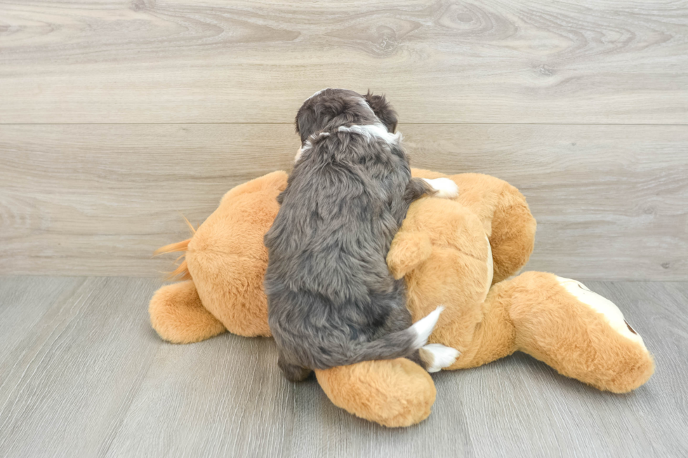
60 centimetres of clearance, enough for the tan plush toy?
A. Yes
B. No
A.
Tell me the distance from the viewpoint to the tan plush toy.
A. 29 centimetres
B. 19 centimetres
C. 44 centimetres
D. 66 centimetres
D.
